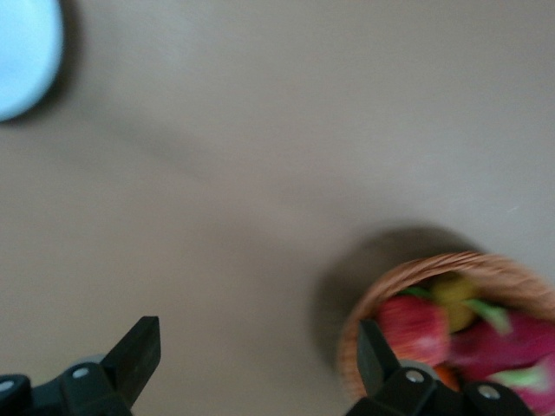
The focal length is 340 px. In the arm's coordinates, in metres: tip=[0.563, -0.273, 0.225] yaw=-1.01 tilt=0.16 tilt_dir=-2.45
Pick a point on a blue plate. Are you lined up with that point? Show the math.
Blue plate: at (22, 51)
Where the gripper would land: (266, 215)
Offset right in the image: about -0.240 m
Offset up in the image: about 0.180 m
Image right, in the arm's axes = (cos(yaw), sin(yaw)) = (cos(-1.01), sin(-1.01)) = (0.532, -0.847)
Image up, in the arm's axes = (-sin(yaw), cos(yaw)) = (0.847, 0.532)
Move = offset right * image right + offset up * image up = -0.240 * (0.532, -0.847) + 0.180 * (0.847, 0.532) = (0.025, 0.299) m
New position = tip + move = (0.563, -0.273) + (0.025, 0.299) = (0.588, 0.026) m
Length of the move = sqrt(0.025^2 + 0.299^2) = 0.300 m
Lined up (within 0.02 m)? 0.300 >= 0.02, so no
